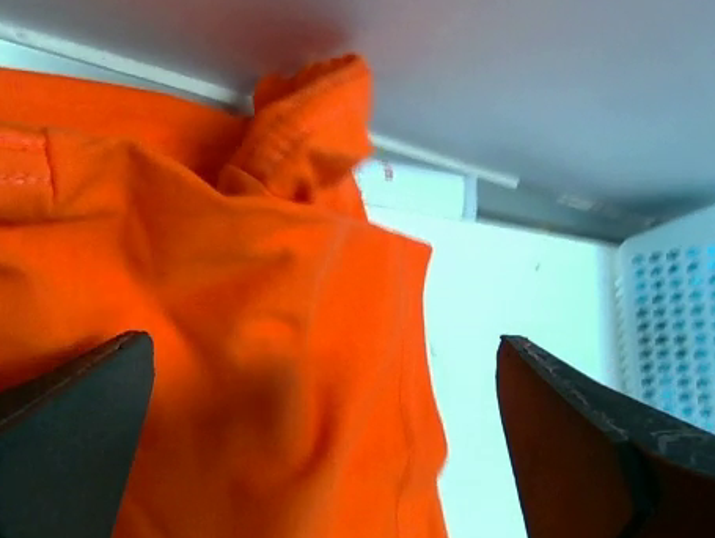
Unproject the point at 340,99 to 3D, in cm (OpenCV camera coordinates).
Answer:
(-0.5, -4.9, 18.1)

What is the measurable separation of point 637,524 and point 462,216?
242mm

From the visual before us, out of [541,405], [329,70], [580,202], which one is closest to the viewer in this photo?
[541,405]

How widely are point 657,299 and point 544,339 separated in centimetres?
15.5

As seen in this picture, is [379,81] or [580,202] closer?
[379,81]

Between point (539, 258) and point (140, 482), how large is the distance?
0.938 feet

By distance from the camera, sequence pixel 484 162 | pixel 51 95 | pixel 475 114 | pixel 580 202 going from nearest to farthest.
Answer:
pixel 51 95 → pixel 475 114 → pixel 484 162 → pixel 580 202

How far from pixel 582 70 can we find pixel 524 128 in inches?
2.47

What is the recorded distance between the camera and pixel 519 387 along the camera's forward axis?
0.428ft

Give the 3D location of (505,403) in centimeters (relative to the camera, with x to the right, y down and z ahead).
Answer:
(3.4, 3.1, 14.2)

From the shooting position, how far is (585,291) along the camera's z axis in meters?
0.43

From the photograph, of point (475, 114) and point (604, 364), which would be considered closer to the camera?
point (475, 114)

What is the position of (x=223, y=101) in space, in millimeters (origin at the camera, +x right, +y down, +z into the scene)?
(-46, -57, 211)

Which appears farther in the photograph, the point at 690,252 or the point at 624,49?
the point at 690,252

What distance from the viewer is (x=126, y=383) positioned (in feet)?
0.44

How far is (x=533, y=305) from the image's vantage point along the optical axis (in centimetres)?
36.4

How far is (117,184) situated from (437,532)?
190 mm

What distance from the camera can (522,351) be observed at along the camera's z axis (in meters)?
0.13

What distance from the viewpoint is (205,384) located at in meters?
0.16

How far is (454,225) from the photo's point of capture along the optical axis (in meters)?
0.30

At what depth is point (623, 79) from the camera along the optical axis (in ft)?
0.79

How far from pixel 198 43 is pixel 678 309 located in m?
0.41

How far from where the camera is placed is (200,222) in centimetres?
15.4
